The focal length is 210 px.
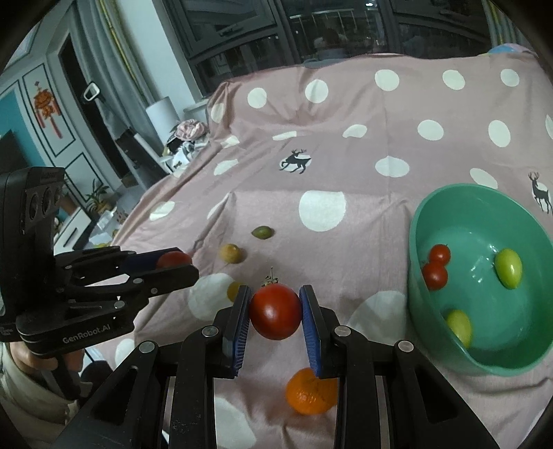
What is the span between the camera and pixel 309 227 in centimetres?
29.5

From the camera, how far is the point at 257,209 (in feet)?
1.102

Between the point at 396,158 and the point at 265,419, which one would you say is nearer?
the point at 265,419

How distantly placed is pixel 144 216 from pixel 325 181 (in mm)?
420

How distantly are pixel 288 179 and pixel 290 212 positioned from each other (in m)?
0.105

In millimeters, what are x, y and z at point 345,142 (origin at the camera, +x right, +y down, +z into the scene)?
(167, -220, 445)

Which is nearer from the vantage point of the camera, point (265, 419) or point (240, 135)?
point (265, 419)

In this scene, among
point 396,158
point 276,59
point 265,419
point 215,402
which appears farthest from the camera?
point 276,59

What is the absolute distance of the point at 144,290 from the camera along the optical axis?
118 mm

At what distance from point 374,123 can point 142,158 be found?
4.504ft

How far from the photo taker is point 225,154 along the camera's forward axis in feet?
1.839

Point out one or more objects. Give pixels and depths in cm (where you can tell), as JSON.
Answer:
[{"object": "bright red tomato", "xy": [274, 310], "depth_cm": 10.1}, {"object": "green fruit", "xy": [262, 231], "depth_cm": 30.1}, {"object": "cabinet", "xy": [72, 230]}, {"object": "green bowl", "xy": [419, 224], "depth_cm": 16.3}, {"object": "yellow fruit", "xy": [231, 252], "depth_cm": 28.0}]

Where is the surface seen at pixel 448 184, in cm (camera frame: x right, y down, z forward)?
(29.9, -8.9, 26.9)

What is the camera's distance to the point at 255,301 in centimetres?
10.8

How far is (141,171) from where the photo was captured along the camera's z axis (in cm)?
125.6

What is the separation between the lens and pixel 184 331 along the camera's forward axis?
0.229 m

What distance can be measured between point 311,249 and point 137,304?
8.38 inches

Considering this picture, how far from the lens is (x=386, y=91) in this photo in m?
0.402
